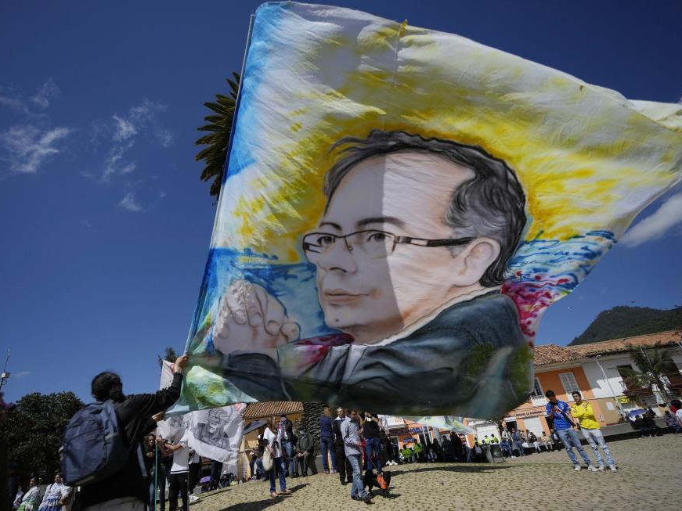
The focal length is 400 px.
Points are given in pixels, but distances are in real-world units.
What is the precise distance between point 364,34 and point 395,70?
1.28ft

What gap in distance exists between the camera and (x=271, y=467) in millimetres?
8309

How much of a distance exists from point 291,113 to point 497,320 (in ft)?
7.75

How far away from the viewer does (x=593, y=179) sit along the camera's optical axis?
10.1ft

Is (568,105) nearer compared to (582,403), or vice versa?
(568,105)

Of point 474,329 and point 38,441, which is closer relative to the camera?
point 474,329

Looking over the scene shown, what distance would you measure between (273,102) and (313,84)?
371 mm

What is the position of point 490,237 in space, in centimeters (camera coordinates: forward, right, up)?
(329, 122, 15)

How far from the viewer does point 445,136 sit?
3311 mm

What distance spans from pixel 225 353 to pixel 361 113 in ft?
7.39

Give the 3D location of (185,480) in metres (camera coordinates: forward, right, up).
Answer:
(6.97, -2.71, -3.94)

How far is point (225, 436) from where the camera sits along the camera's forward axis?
7.16m

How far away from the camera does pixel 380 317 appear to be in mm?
3194

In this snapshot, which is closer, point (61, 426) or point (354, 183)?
point (354, 183)

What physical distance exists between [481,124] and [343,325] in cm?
197

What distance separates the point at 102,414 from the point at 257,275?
1.42 meters

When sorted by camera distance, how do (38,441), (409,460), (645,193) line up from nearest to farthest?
(645,193) → (409,460) → (38,441)

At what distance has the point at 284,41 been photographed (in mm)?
3441

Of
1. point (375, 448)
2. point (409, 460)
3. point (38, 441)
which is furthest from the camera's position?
point (38, 441)

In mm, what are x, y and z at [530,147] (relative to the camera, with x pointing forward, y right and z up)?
(3179, 1491, 851)

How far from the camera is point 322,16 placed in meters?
3.34

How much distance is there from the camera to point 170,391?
2891 millimetres

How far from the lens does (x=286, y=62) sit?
343 centimetres
